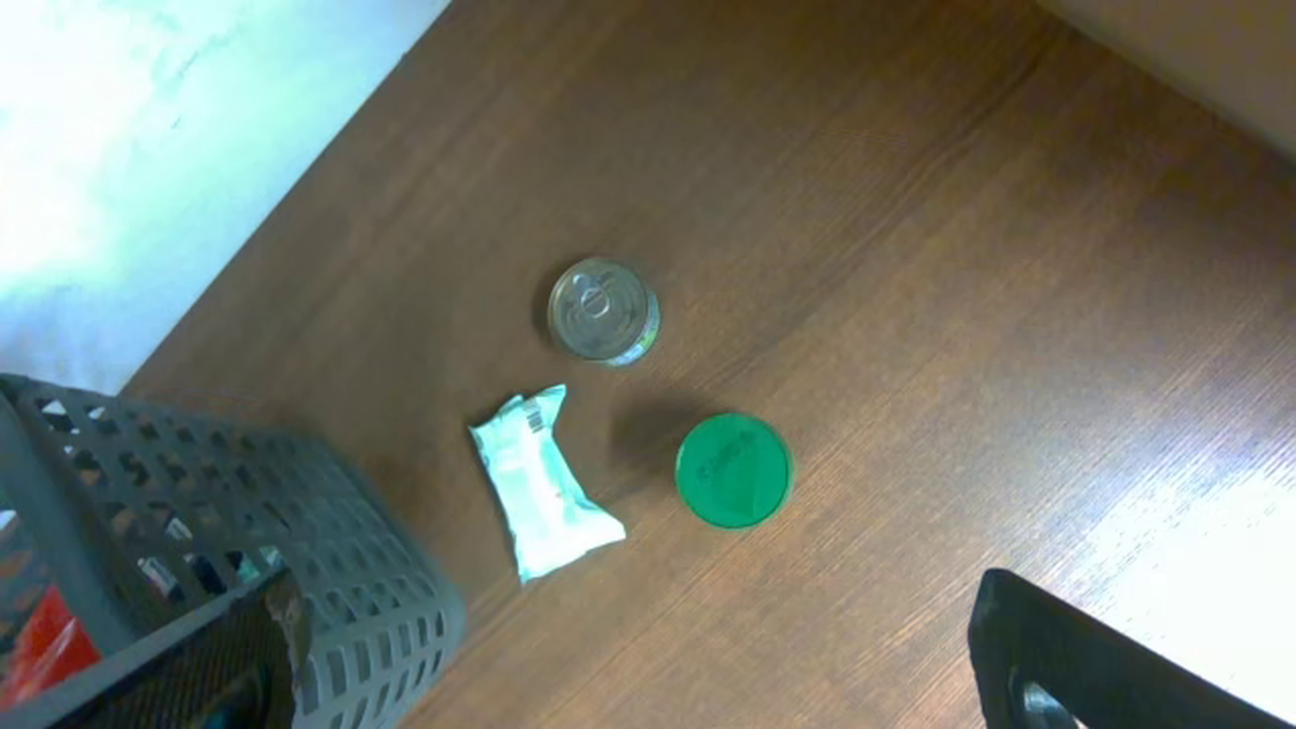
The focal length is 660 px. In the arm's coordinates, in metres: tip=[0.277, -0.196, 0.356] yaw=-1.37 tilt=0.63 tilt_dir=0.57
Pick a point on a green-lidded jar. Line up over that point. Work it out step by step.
Green-lidded jar: pixel (736, 466)
Going straight down, the gripper lands at: (774, 502)
Gap right in the picture: about -0.021 m
Gap up in the picture: about 0.019 m
Picture right, in the arm's axes = (cos(yaw), sin(yaw)) = (cos(-1.37), sin(-1.37)) = (0.199, -0.980)
Picture up, in the arm's axes = (-sin(yaw), cos(yaw)) = (0.980, 0.199)
Move = gap right * picture right + gap up * picture up = -0.021 * (0.199, -0.980) + 0.019 * (0.980, 0.199) = (0.014, 0.024) m
New position = tip + move = (0.277, -0.196) + (0.014, 0.024) = (0.291, -0.172) m
Length of the move = sqrt(0.014^2 + 0.024^2) = 0.028 m
Lined up to begin with (within 0.02 m)? 0.028 >= 0.02, so no
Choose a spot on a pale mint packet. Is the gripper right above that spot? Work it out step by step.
Pale mint packet: pixel (559, 525)
Going straight down, the gripper lands at: (774, 502)
Gap right in the picture: about -0.149 m
Gap up in the picture: about -0.021 m
Picture right, in the arm's axes = (cos(yaw), sin(yaw)) = (cos(-1.37), sin(-1.37)) = (0.199, -0.980)
Picture up, in the arm's axes = (-sin(yaw), cos(yaw)) = (0.980, 0.199)
Move = gap right * picture right + gap up * picture up = -0.149 * (0.199, -0.980) + (-0.021) * (0.980, 0.199) = (-0.050, 0.142) m
New position = tip + move = (0.277, -0.196) + (-0.050, 0.142) = (0.227, -0.054) m
Length of the move = sqrt((-0.050)^2 + 0.142^2) = 0.151 m
Lined up (within 0.02 m)? 0.151 >= 0.02, so no
